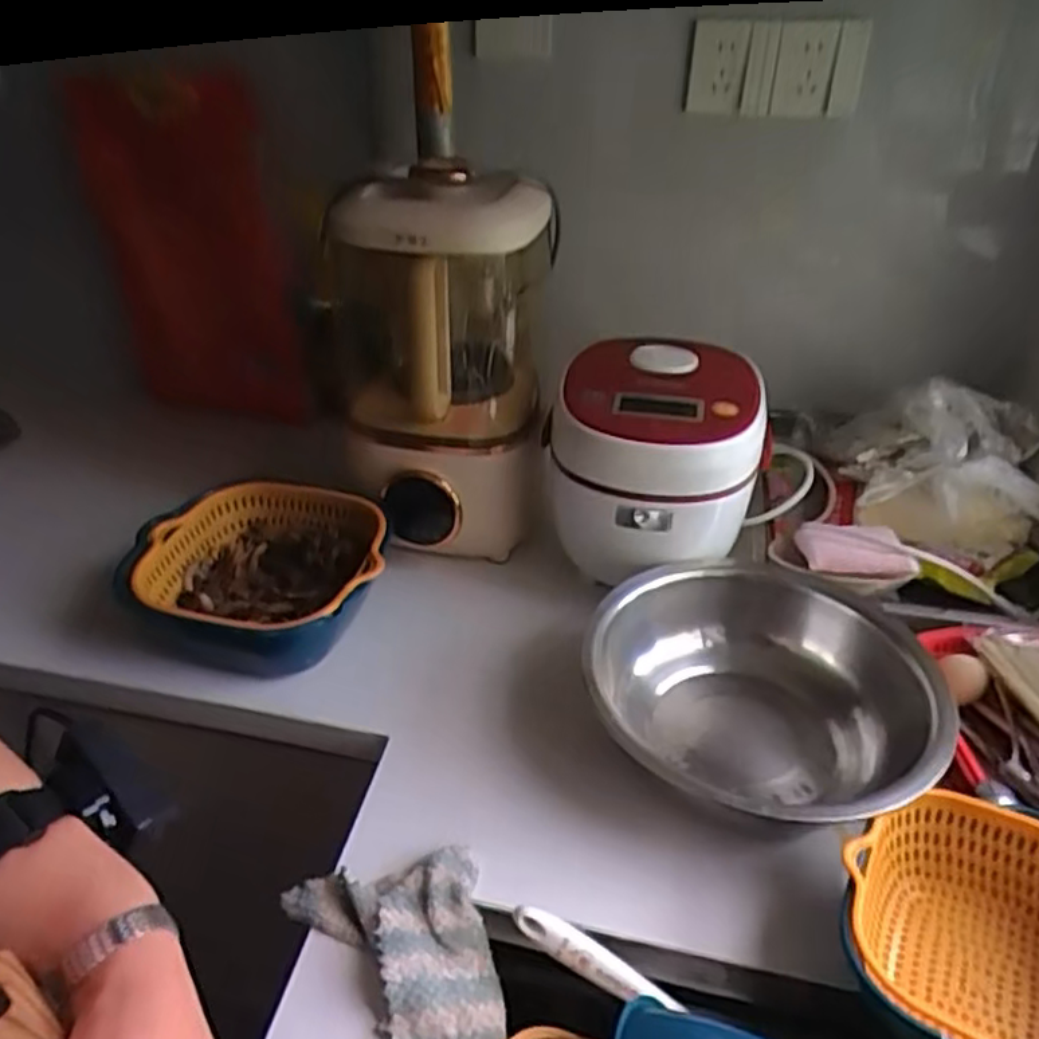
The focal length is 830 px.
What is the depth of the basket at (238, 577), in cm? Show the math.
Edges: (115, 574), (381, 574)
Real size: about 27.2 cm
Size in the image = 381 - 115 = 266 px
Depth = focal length * real size / size in the image = 830 * 27.2 / 266 = 84.9 cm
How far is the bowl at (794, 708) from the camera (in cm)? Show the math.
Edges: (583, 642), (955, 744)
Real size: about 33.2 cm
Size in the image = sqrt((955 - 583)^2 + (744 - 642)^2) = 386 px
Depth = focal length * real size / size in the image = 830 * 33.2 / 386 = 71.4 cm
